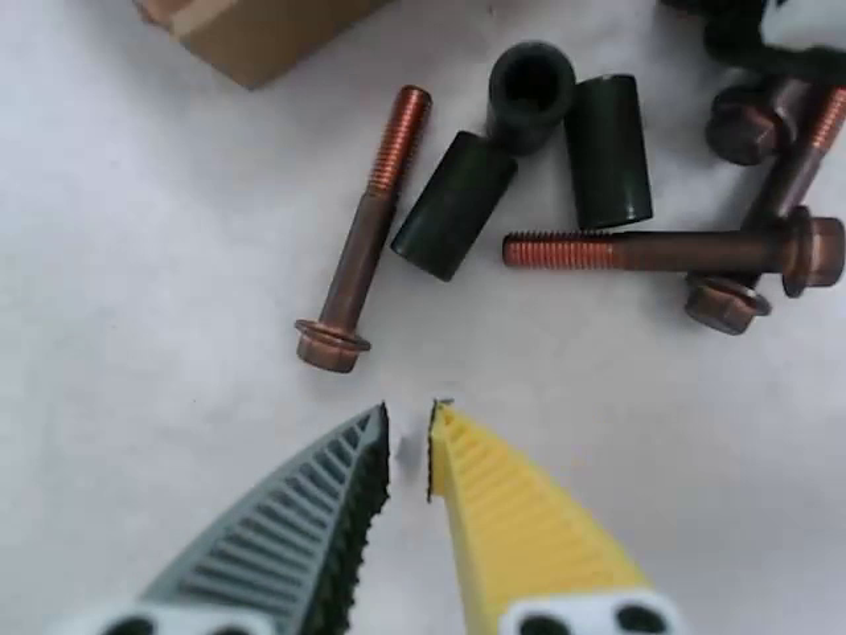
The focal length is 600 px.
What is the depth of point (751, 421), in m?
0.16
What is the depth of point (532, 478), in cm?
10.5
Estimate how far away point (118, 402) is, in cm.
16.7
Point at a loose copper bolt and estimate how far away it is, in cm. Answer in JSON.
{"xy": [364, 238], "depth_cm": 15.1}
